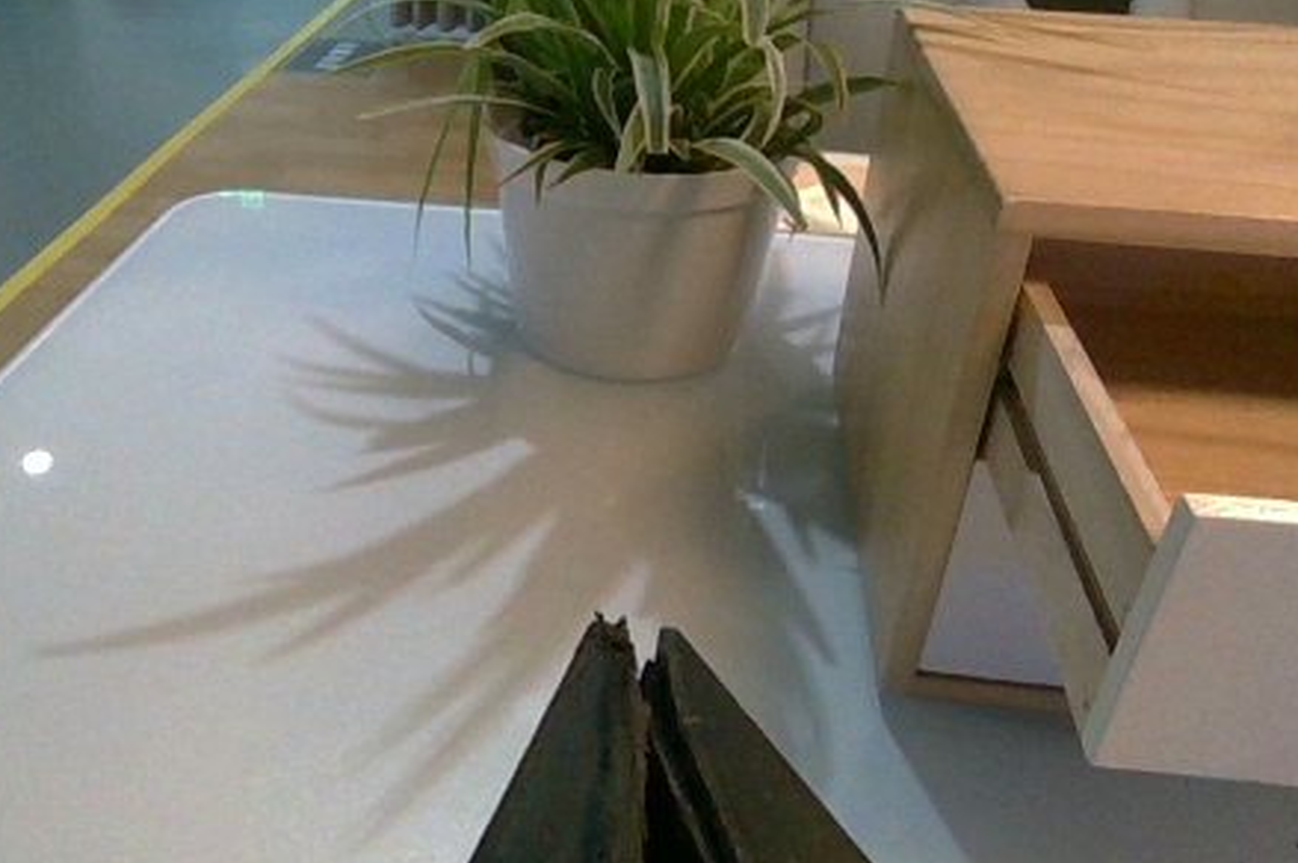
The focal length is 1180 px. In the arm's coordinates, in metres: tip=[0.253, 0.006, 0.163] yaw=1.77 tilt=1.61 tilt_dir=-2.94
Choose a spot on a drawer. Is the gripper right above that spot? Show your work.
Drawer: pixel (1278, 636)
Where the gripper would land: below the picture
Gap right in the picture ~ 0.160 m
Gap up in the picture ~ 0.124 m
Picture right, in the arm's axes = (cos(yaw), sin(yaw)) = (cos(1.77), sin(1.77)) = (-0.198, 0.980)
Picture up, in the arm's axes = (-sin(yaw), cos(yaw)) = (-0.980, -0.198)
Move = gap right * picture right + gap up * picture up = 0.160 * (-0.198, 0.980) + 0.124 * (-0.980, -0.198) = (-0.153, 0.132) m
Target = tip + move = (0.253, 0.006) + (-0.153, 0.132) = (0.100, 0.138) m
Length of the move = sqrt((-0.153)**2 + 0.132**2) = 0.202 m
Lined up (within 0.02 m)? 0.202 >= 0.02, so no
